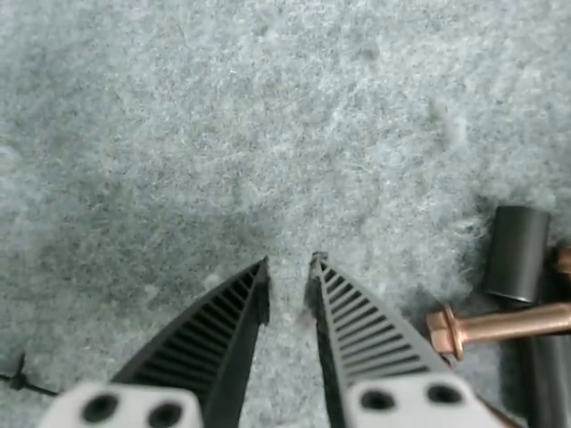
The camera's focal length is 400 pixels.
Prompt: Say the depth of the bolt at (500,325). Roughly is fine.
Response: Around 14 cm

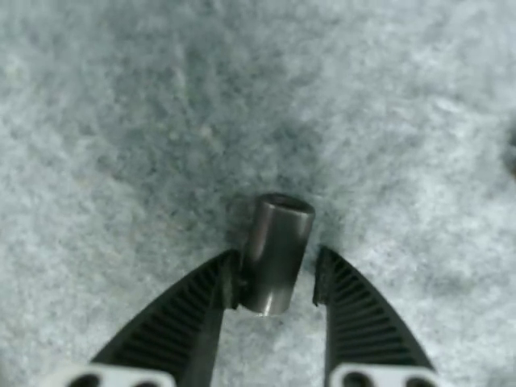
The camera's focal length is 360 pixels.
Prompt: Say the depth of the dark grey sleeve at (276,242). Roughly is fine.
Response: Around 10 cm

